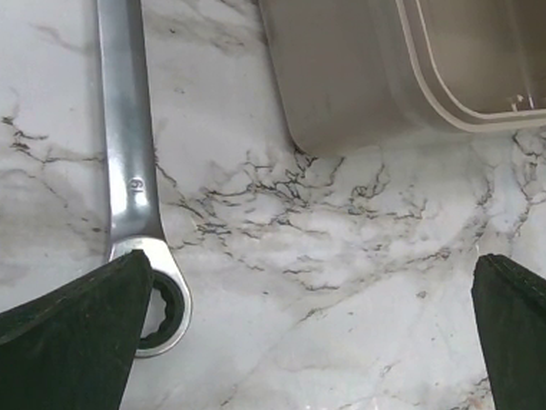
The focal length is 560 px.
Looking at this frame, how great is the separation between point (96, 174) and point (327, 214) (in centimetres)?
10.4

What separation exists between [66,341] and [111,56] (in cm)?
14.8

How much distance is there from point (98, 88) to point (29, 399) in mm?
156

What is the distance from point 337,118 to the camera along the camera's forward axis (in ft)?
0.714

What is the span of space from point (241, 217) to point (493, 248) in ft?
0.518

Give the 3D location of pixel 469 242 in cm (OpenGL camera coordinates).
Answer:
(11.0, -2.1, -30.6)

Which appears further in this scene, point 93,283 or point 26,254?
point 26,254

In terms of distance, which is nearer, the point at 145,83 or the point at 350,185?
the point at 145,83

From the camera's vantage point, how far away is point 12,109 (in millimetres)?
213

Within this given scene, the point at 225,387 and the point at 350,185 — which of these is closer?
the point at 225,387

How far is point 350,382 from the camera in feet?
0.846

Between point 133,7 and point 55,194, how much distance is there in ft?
0.271

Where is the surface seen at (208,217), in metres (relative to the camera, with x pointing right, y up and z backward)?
(-0.026, -0.005, -0.240)

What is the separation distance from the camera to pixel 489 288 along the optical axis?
0.129m

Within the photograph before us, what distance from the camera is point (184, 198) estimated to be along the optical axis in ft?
0.776

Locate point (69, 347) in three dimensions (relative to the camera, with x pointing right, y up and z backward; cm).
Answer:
(-3.7, -2.6, -10.8)

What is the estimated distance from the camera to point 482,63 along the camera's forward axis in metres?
0.329

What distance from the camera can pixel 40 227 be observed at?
21.1 centimetres

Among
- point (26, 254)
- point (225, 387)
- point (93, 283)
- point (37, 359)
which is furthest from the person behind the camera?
point (225, 387)

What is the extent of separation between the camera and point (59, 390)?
0.105 metres

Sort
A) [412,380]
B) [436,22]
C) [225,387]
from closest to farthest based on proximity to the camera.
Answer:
[225,387], [412,380], [436,22]

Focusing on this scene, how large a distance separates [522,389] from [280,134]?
177 mm

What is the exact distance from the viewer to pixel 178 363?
0.738ft
